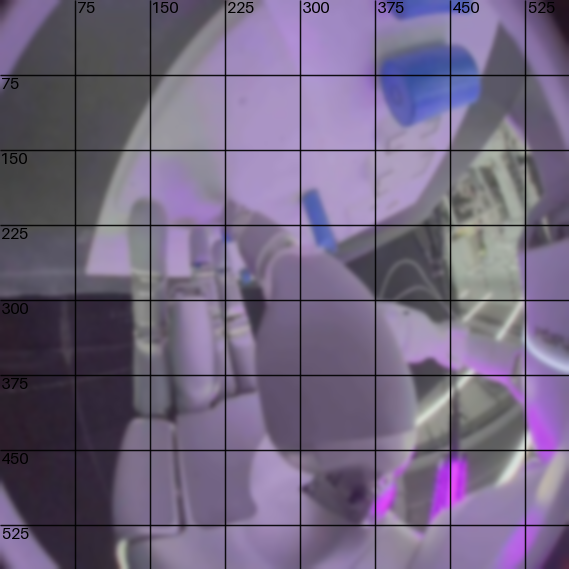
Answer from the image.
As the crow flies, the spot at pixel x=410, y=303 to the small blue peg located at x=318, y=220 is 762 millimeters.
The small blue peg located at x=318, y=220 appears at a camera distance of 141 millimeters.
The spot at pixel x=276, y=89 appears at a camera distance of 72 millimeters.
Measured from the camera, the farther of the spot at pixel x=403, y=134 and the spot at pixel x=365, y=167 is the spot at pixel x=365, y=167.
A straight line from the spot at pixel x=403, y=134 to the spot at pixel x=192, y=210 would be 180 millimeters long.
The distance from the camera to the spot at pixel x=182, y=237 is 156 millimeters.
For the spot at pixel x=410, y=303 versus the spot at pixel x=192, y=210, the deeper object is the spot at pixel x=410, y=303.
